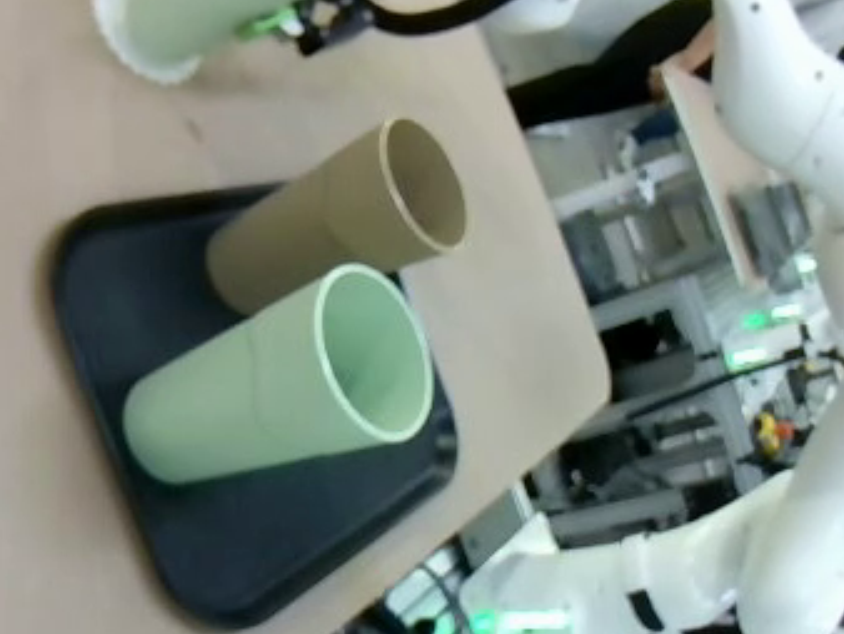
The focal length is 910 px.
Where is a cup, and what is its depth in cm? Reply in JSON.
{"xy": [383, 208], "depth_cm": 49.8}
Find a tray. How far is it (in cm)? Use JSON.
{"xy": [238, 545], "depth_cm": 54.8}
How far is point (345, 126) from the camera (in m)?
0.761
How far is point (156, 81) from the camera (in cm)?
58.5
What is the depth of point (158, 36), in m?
0.560
